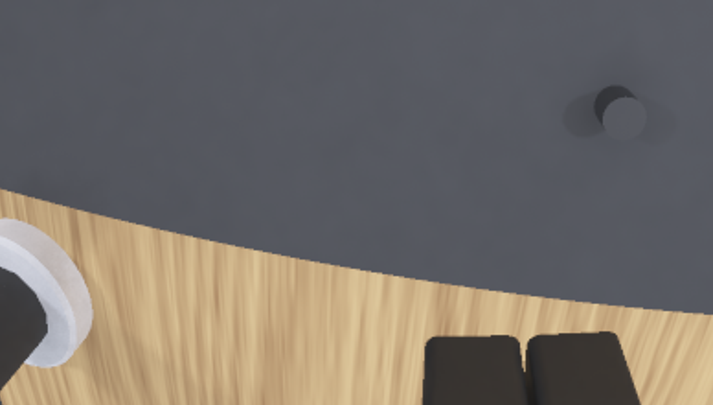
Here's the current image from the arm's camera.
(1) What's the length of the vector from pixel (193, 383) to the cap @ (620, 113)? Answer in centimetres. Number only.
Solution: 27.6
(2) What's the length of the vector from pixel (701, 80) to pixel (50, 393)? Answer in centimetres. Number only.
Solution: 42.8
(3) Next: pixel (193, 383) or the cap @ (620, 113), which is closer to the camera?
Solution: cap @ (620, 113)
